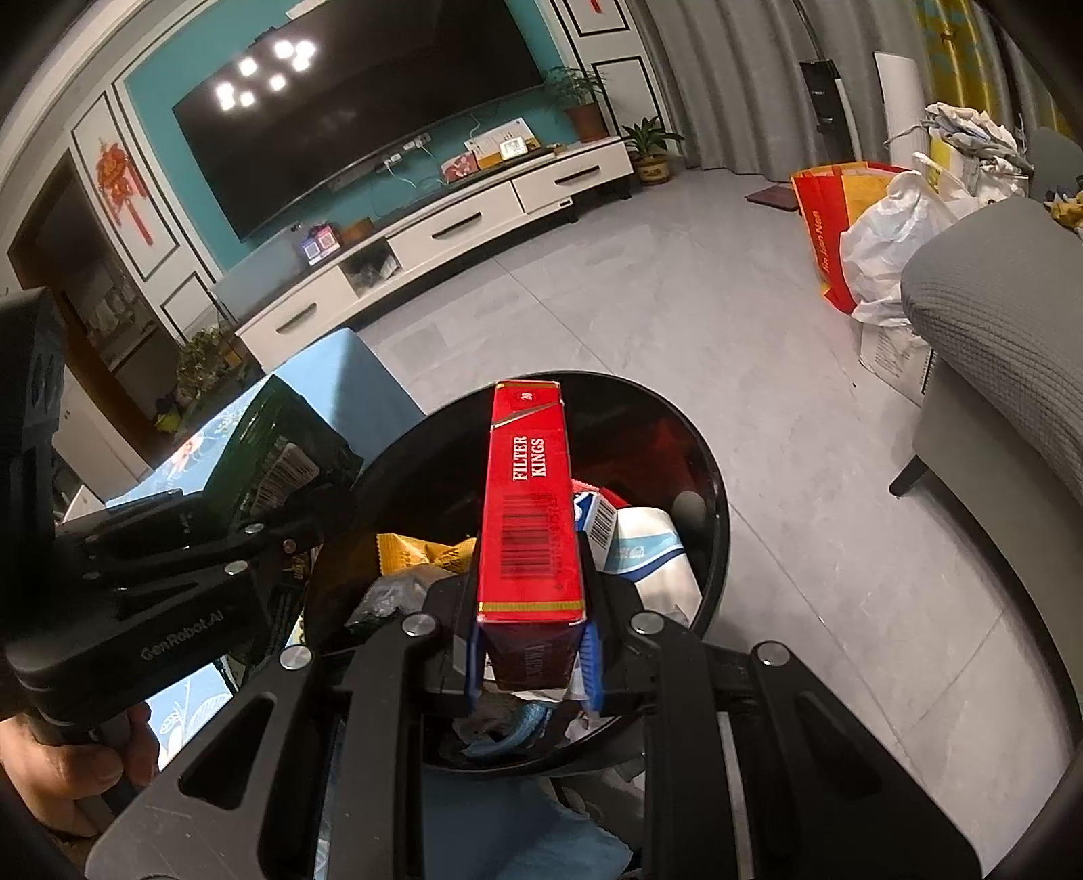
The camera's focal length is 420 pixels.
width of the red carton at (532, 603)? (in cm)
2.2 cm
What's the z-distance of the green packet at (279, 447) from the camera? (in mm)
129 mm
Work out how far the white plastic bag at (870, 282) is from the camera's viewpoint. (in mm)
510 mm
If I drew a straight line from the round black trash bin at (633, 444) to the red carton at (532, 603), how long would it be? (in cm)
17.6 cm
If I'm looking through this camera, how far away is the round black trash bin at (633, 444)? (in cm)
24.4 cm
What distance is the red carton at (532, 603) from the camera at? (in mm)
82 mm
